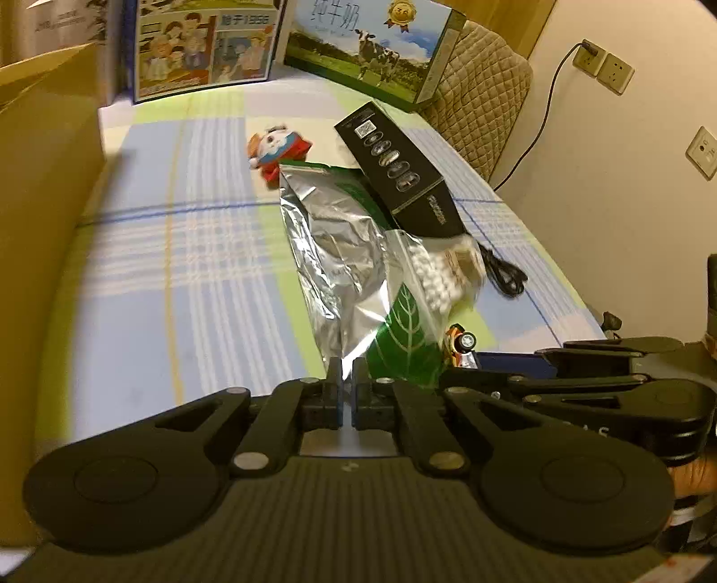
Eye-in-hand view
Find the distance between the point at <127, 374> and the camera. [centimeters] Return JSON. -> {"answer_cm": 15.6}
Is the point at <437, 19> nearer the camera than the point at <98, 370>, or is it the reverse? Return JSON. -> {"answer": "point at <98, 370>"}
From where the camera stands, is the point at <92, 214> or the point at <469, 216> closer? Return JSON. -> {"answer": "point at <92, 214>"}
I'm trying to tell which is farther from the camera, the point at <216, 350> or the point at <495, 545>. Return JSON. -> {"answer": "point at <216, 350>"}
